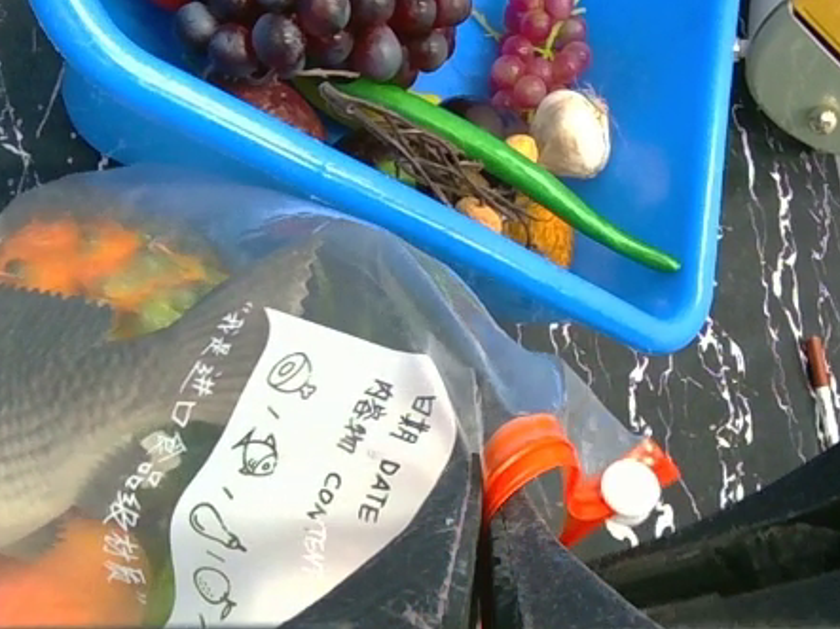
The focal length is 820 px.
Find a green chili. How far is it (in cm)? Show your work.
Position in the image: (429, 116)
Endpoints: (359, 79), (679, 267)
Apparent span = √((679 − 359)² + (267 − 79)²) = 371 px
True span ≈ 17.4 cm
Depth = focal length × true span ÷ apparent span = 820 × 17.4 ÷ 371 = 38.5 cm
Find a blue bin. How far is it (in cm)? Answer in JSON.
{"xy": [150, 112], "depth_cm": 24.4}
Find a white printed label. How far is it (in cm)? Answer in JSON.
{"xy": [311, 485], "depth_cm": 16.2}
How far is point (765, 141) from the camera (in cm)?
68.5
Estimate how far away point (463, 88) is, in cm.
47.3
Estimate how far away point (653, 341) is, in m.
0.37
